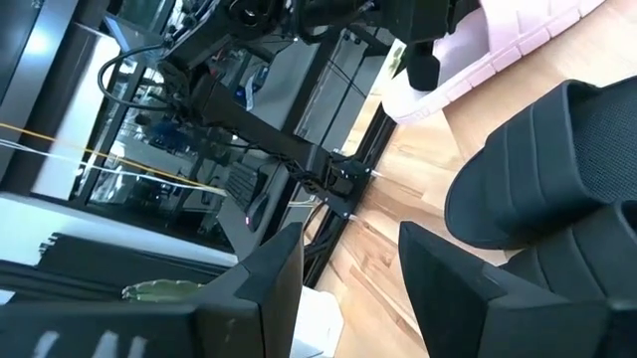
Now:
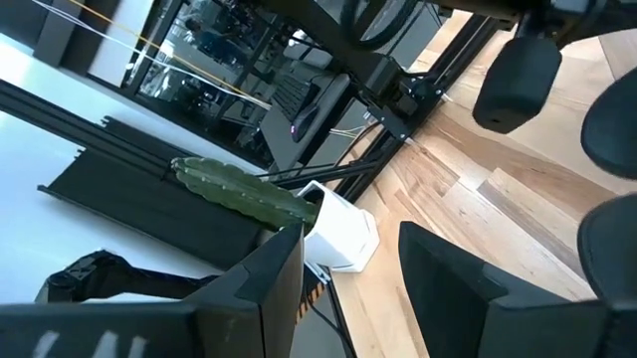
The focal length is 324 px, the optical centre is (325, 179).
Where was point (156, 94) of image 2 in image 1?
[110, 197]
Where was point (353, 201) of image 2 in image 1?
[313, 286]
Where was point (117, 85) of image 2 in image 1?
[65, 198]
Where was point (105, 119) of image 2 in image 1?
[53, 237]
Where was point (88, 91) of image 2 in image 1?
[32, 211]
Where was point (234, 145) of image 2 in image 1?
[198, 234]
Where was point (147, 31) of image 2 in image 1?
[94, 140]
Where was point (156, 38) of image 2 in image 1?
[103, 147]
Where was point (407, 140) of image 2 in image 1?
[351, 217]
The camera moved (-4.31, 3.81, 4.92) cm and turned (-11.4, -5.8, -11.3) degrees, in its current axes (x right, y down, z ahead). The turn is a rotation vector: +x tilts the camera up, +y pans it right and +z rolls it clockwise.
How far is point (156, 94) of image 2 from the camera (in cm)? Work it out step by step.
Same point in image 1: (110, 197)
Lens distortion: small
With the camera's turn undone = (110, 197) rotated by (11.4, 5.8, 11.3) degrees = (157, 95)
Shift in x = 157 - 156 = 1 px, too small to triangulate
Depth by eye ≈ 347.5 cm
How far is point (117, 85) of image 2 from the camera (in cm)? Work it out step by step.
Same point in image 1: (65, 198)
Lens distortion: small
With the camera's turn undone = (65, 198) rotated by (11.4, 5.8, 11.3) degrees = (117, 89)
Shift in y = 89 - 85 = 4 px, too small to triangulate
Depth by eye ≈ 333.9 cm
